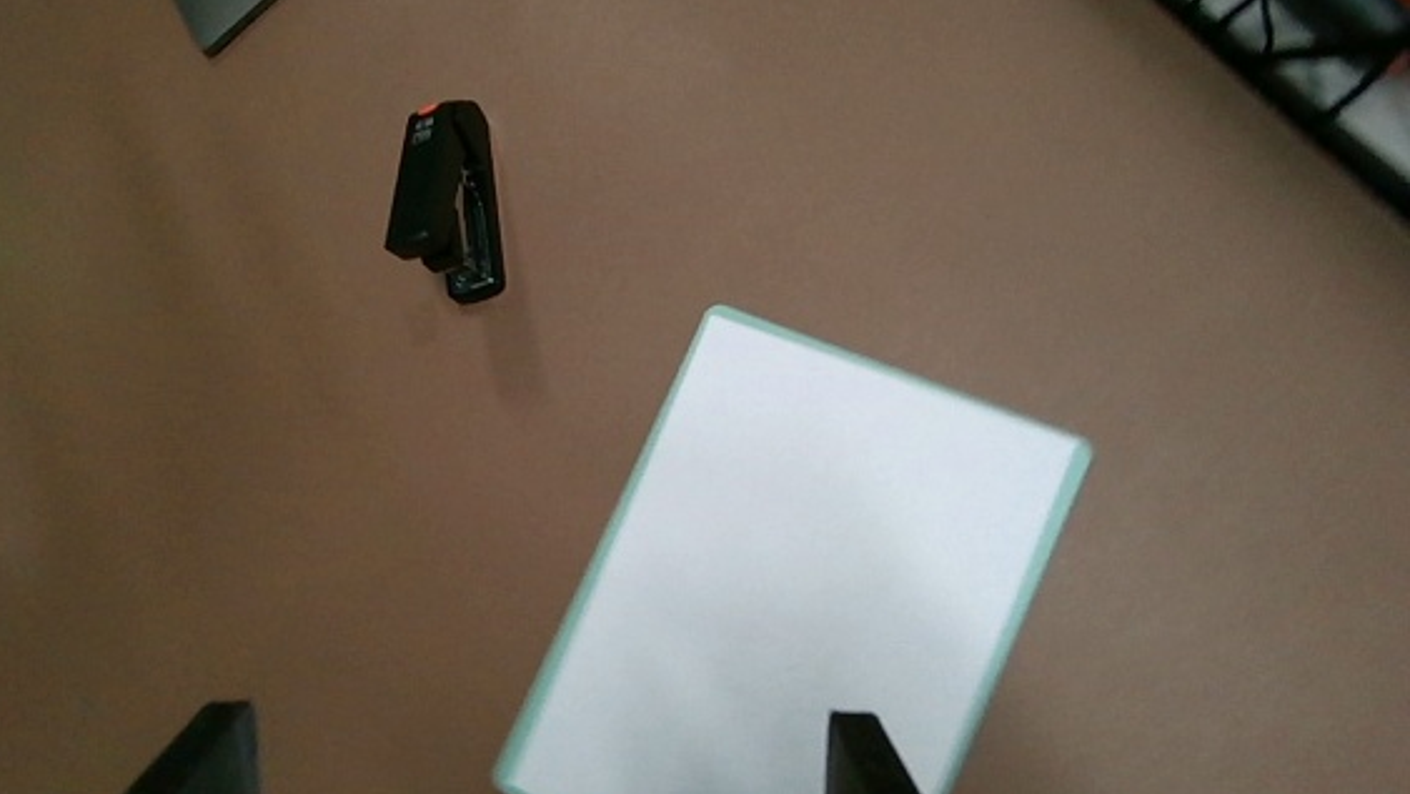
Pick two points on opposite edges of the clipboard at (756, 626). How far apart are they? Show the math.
Real size ≈ 22.0 cm
Opposite edges: (597, 553), (974, 728)
Size in pixels = sqrt((974 - 597)^2 + (728 - 553)^2) = 416 px
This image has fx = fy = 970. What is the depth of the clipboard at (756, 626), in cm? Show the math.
Distance = focal length * real size / size in pixels = 970 * 22.0 / 416 = 51.3 cm
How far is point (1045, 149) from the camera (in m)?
0.532
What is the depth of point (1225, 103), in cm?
50.4
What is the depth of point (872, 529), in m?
0.516
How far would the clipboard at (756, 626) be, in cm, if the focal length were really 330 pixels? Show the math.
Distance = focal length * real size / size in pixels = 330 * 22.0 / 416 = 17.5 cm
